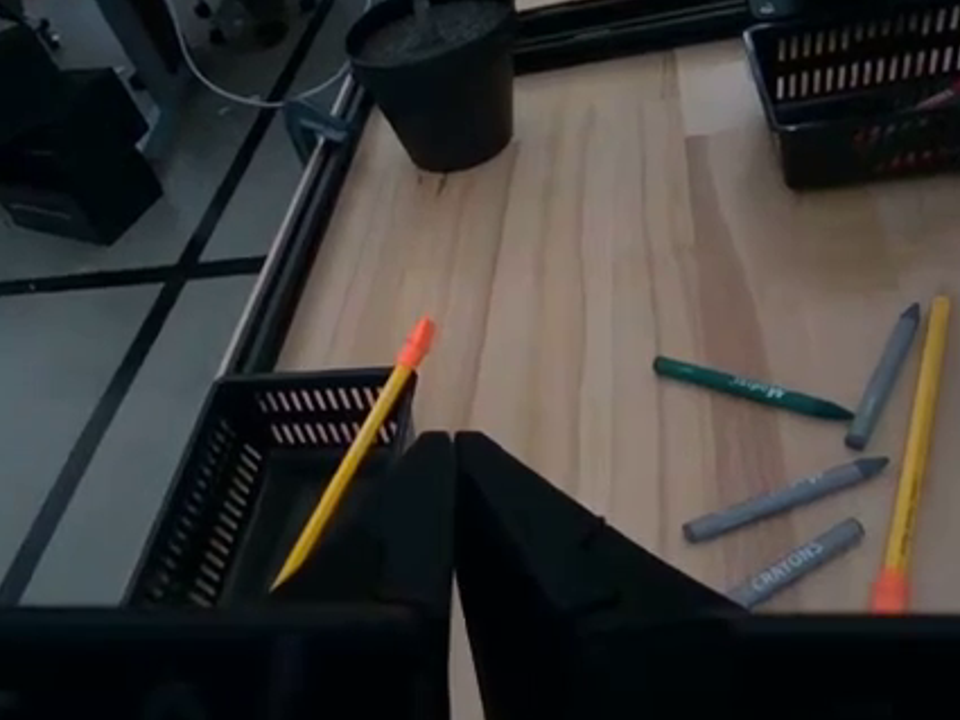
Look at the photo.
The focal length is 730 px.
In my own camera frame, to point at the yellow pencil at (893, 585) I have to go down.
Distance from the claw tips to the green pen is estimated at twenty-eight centimetres.
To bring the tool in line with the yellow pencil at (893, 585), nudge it right.
